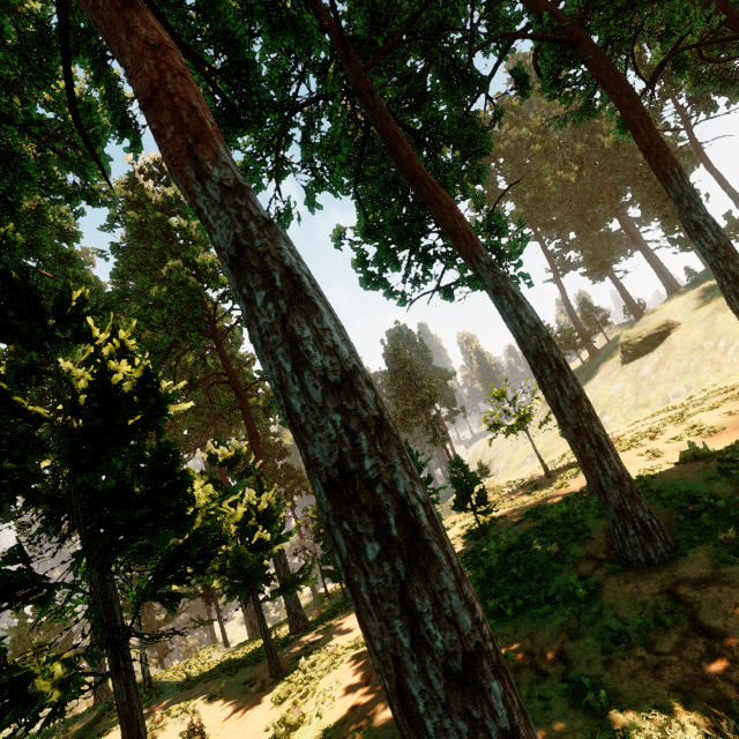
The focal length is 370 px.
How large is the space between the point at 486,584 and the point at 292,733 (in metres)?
5.57

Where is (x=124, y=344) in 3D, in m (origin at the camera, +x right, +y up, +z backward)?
(-4.96, 0.50, -7.48)

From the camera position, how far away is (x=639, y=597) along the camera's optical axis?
21.7 feet

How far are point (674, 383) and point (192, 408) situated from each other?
43627 mm

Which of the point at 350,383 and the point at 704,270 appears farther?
the point at 704,270

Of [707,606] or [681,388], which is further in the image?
[681,388]

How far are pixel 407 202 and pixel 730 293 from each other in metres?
14.4

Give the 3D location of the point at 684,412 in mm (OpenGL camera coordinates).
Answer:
(17430, -2399, -20469)

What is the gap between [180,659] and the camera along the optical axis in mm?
73375

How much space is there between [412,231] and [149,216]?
14.4 metres

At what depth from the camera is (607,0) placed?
11.8 m

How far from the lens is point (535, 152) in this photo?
2355 inches

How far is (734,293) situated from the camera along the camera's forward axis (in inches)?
408

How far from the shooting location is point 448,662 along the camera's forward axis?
1.63 m

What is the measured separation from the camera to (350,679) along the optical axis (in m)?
9.27

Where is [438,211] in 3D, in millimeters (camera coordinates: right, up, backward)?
(1707, 3916, -9180)

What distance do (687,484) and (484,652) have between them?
35.1 feet

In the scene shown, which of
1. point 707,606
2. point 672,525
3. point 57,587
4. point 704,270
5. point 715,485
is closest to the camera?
point 707,606

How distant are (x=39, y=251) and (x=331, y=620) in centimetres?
2452

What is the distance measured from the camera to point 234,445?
1535cm

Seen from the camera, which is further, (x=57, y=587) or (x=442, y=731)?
(x=57, y=587)

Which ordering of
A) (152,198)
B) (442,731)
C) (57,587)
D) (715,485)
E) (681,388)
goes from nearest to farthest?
(442,731) < (57,587) < (715,485) < (152,198) < (681,388)

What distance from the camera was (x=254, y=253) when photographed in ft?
7.04
